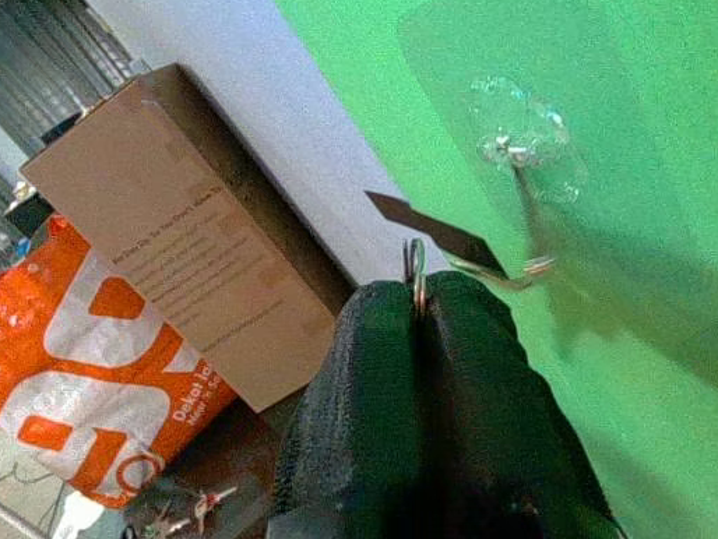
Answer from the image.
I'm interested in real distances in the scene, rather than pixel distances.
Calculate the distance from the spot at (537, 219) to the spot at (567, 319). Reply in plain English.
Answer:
roughly 3.5cm
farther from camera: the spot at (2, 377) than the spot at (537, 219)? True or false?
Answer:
True.
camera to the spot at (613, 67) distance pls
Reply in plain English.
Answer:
Estimated at 7.0cm.
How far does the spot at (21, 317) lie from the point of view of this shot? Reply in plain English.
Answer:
Approximately 64.7cm.
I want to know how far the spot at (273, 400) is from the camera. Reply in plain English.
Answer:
Depth: 67.7cm.
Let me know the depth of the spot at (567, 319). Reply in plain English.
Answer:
Estimated at 13.8cm.
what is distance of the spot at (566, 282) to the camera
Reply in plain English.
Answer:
Close to 12.3cm.
